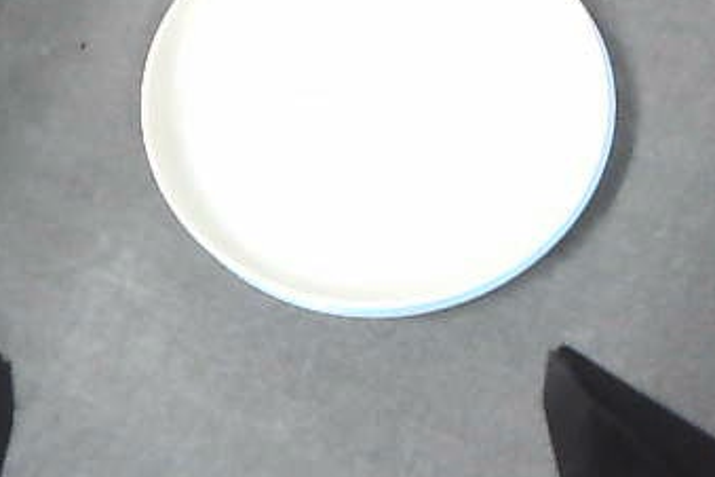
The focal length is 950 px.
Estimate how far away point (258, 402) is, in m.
0.397
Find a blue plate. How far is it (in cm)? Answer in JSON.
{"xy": [602, 157], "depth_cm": 39.4}
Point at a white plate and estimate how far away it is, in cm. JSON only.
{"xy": [378, 104], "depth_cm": 44.5}
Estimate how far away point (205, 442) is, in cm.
39.3
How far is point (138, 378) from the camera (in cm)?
41.1
